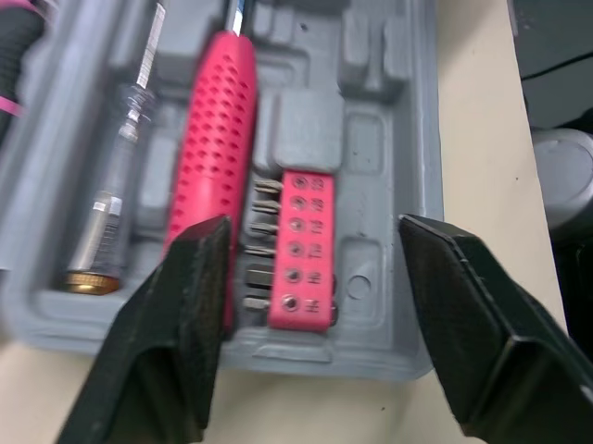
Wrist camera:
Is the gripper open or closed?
Open
Does the spot at [64, 97] fall at a range of less than 0.06 metres from the camera?
No
What's the camera's distance to the spot at [273, 294] (metres)? Digits only.
0.098
Find out if the pink bit holder @ [302, 250] is farther than 0.048 metres from the camera
Yes
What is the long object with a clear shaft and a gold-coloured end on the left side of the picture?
A slim, pen-like tool
Is the screwdriver @ [121, 199] more in the foreground than the spot at [153, 18]?
Yes
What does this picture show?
A gripper's dark jaws are over a grey moulded tool tray holding a pink-handled tool, a pink holder with metal bits and a slim clear tool, on a pale surface.
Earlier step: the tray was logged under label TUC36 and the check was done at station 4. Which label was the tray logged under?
The tray was logged under label TUC36.
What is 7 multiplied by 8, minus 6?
50
